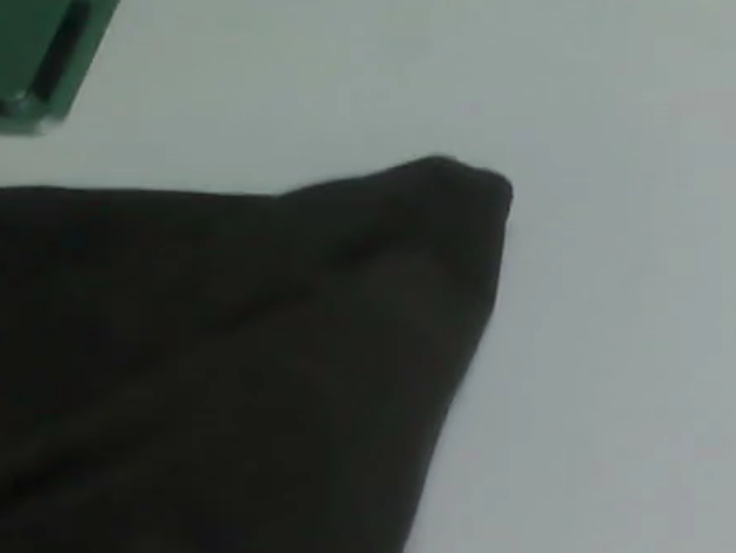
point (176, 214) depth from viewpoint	22.9 in
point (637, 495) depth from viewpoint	18.8 in
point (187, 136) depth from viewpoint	24.9 in
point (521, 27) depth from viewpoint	26.0 in
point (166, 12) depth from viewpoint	27.6 in
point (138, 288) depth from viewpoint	21.4 in
